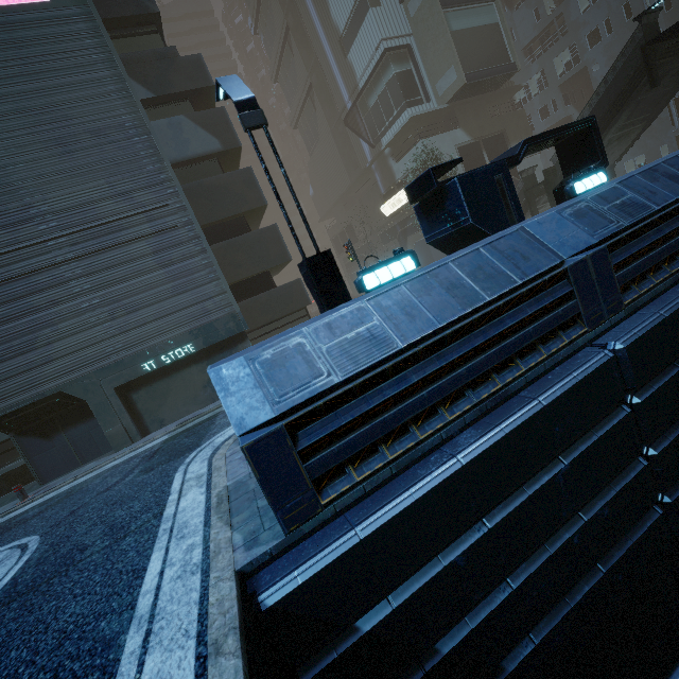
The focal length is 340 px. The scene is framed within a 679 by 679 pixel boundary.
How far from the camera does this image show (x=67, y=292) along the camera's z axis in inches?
470

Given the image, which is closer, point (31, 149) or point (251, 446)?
point (251, 446)

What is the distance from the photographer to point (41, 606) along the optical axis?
4.58 metres

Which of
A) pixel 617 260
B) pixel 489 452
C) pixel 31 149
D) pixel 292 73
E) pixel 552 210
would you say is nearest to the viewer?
pixel 489 452

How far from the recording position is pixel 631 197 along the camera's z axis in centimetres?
649

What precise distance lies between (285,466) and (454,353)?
264cm

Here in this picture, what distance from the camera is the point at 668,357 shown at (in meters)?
5.57

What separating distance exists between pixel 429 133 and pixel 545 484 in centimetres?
3231

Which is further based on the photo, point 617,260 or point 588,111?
point 588,111

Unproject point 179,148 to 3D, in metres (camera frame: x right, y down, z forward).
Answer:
(-7.49, -8.98, 15.92)

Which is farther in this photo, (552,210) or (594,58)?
(594,58)

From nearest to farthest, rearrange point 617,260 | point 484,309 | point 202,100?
1. point 484,309
2. point 617,260
3. point 202,100

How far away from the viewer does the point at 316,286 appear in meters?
6.39

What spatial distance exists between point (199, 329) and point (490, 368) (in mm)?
11471

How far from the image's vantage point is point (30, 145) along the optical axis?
38.1ft

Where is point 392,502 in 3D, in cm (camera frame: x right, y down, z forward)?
(60, 187, 390)

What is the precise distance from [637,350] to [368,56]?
3223 centimetres

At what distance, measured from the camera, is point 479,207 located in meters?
7.70

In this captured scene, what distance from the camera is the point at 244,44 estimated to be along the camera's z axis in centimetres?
7738

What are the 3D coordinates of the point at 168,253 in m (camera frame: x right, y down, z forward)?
(-6.58, -3.32, 13.05)

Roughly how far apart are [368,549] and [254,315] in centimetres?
1456

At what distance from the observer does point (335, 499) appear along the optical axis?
4.11 m

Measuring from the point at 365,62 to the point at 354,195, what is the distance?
49.8 feet
